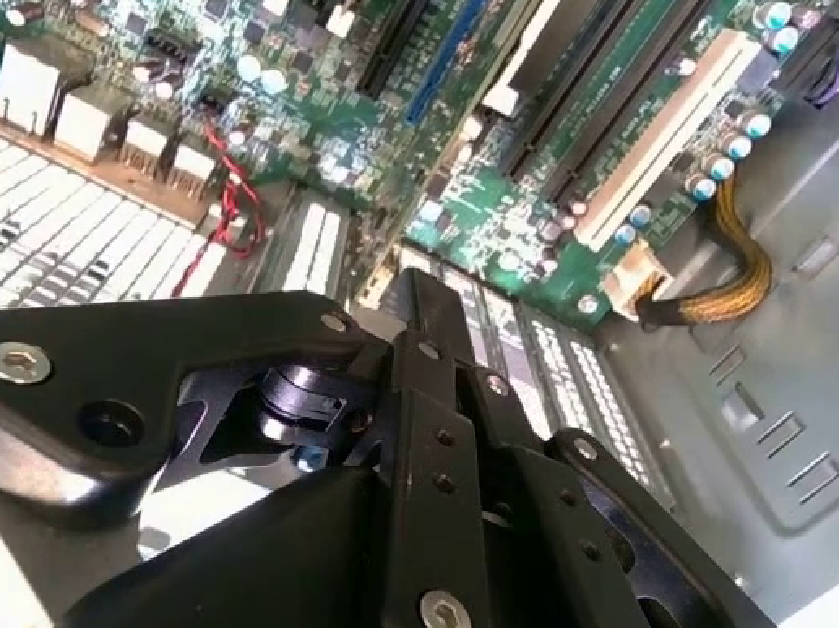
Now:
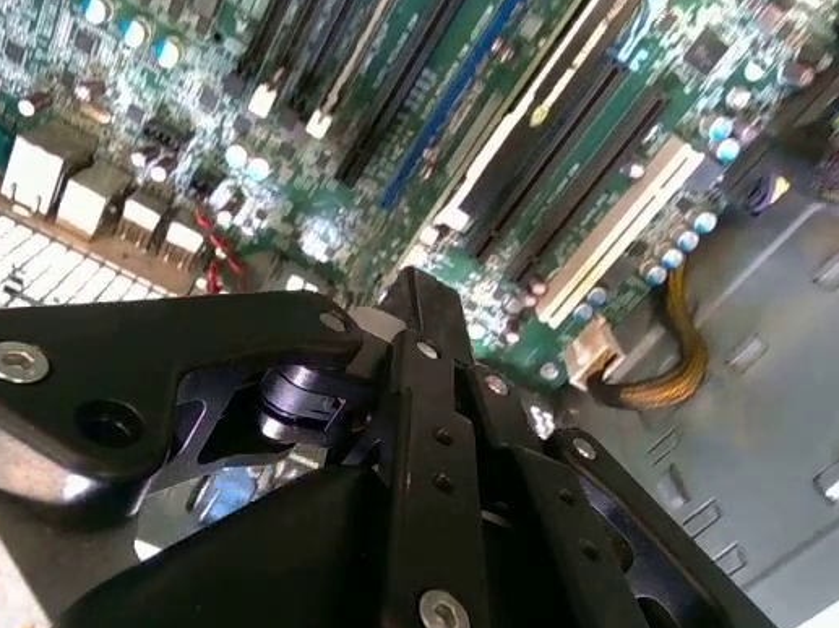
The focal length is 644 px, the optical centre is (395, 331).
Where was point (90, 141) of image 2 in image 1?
[86, 59]
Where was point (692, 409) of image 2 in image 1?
[758, 321]
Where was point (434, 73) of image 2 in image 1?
out of view
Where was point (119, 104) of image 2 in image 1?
[117, 14]
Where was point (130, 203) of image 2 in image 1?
[134, 125]
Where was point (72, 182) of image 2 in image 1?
[69, 97]
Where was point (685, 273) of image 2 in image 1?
[735, 186]
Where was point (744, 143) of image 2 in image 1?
[803, 31]
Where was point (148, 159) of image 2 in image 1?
[152, 75]
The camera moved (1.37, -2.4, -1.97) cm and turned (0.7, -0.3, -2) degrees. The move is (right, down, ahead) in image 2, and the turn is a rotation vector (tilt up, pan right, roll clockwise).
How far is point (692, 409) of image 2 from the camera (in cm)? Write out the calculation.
Same point in image 1: (758, 321)
Lens distortion: small
Corrected for the turn = (758, 321) rotated by (-0.7, 0.3, 2) degrees = (762, 342)
Parallax in x = 762 - 692 = 70 px
Pixels from centre = 762 - 395 = 367 px
Depth = (focal length · move right - pixels from centre · move ahead) / parallax = (644 · 1.37 - 367 · (-1.97)) / 70 = (882.28 - (-722.99)) / 70 = 1605.27 / 70 = 22.9 cm
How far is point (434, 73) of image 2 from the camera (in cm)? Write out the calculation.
Same point in image 1: out of view, so can't triangulate
Depth by eye ≈ 23.0 cm
